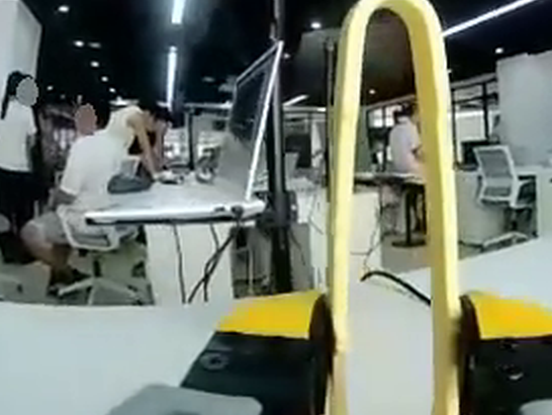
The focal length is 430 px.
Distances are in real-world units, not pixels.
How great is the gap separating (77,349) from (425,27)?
42.4 centimetres

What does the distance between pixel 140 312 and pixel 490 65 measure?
5.972 m

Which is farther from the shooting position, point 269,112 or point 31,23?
point 31,23

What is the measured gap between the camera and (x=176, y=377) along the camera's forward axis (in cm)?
34.5

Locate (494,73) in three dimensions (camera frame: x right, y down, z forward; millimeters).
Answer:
(2999, -1798, 5118)

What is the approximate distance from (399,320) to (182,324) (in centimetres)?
24.0

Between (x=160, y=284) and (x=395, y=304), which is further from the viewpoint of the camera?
(x=160, y=284)

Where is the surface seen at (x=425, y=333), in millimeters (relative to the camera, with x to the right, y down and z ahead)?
(143, 134, 407)

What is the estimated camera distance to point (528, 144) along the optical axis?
15.778 feet

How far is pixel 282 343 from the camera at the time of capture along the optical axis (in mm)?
89

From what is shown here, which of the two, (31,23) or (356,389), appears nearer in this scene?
(356,389)

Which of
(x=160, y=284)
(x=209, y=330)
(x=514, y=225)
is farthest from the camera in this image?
(x=514, y=225)

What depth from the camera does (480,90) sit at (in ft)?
17.004

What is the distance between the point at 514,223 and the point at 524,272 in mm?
3399

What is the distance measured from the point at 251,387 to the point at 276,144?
2.351 ft

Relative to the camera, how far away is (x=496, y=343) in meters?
0.080

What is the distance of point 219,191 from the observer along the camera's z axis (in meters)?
0.769

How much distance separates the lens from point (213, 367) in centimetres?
8.0

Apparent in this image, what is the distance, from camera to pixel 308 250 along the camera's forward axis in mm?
2121

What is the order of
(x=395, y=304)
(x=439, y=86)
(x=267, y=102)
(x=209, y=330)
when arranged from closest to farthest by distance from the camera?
1. (x=439, y=86)
2. (x=209, y=330)
3. (x=395, y=304)
4. (x=267, y=102)

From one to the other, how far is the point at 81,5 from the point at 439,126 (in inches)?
214.10

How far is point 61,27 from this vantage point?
487.4 centimetres

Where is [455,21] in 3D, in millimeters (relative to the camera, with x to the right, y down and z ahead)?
(2037, -2127, 4244)
